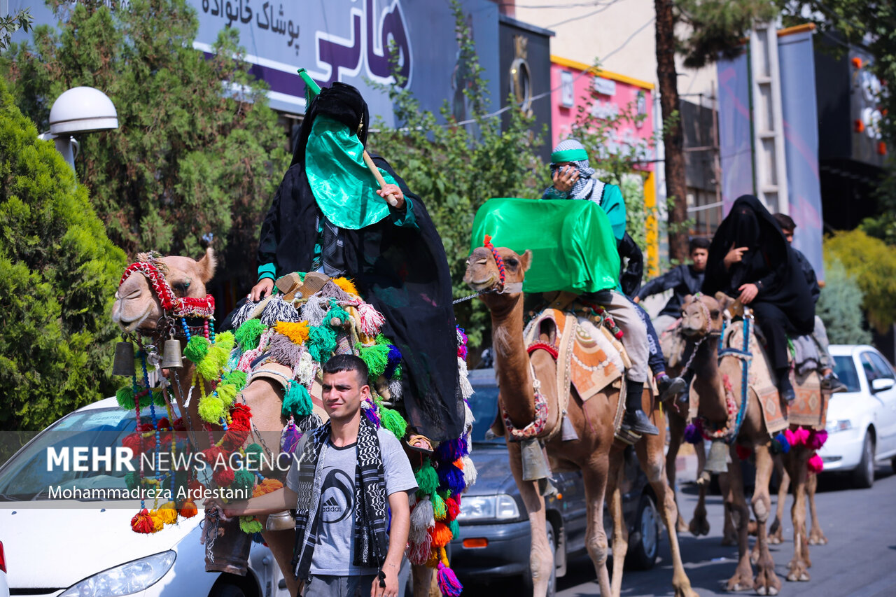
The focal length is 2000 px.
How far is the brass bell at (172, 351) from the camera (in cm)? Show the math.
Edges: (172, 338), (171, 367)
Real size ≈ 13.4 cm
Size in the image = √((172 - 171)² + (367 - 338)²) = 29 px
Distance from the camera = focal length × real size / size in the image = 2000 × 13.4 / 29 = 924.1 cm
